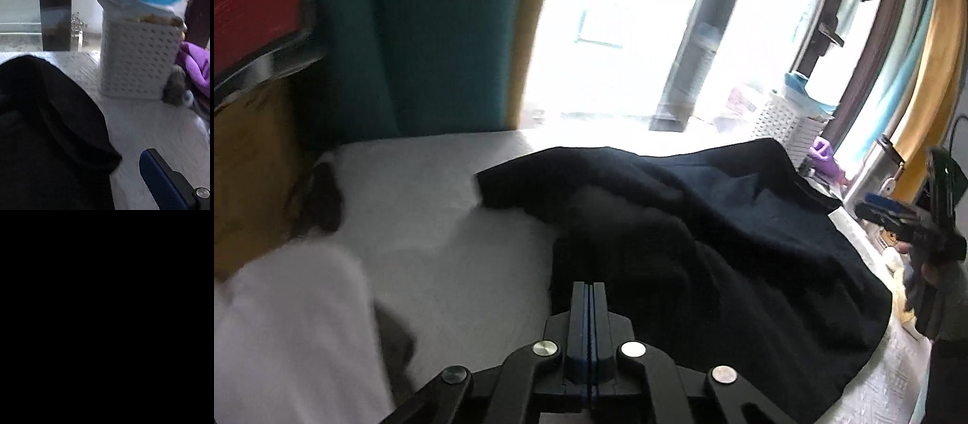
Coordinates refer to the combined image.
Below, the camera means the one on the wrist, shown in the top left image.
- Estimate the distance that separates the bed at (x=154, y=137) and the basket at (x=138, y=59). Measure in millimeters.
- 98 mm
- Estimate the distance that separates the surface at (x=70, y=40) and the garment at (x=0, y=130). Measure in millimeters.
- 274 mm
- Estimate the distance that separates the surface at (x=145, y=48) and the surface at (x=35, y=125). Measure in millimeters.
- 155 mm
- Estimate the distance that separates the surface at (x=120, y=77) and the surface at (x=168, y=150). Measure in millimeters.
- 113 mm
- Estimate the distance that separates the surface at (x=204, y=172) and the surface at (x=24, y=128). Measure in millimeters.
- 227 mm
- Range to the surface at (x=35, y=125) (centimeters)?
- Close to 21.3 cm.
